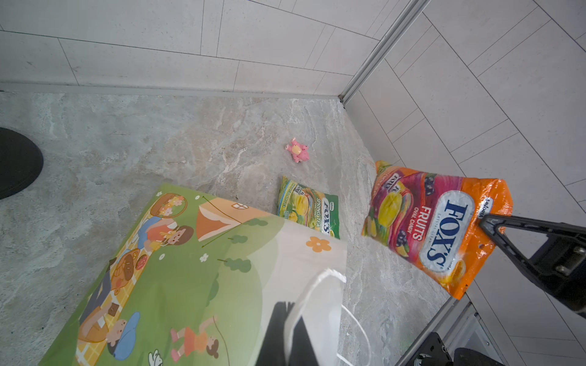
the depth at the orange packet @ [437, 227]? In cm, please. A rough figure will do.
27 cm
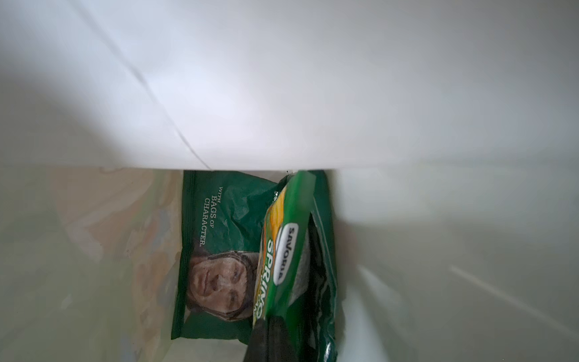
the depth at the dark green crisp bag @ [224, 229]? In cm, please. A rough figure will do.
23 cm
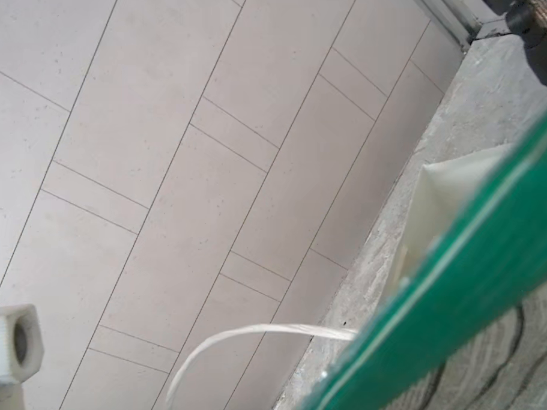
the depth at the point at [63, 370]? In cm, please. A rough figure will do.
56 cm
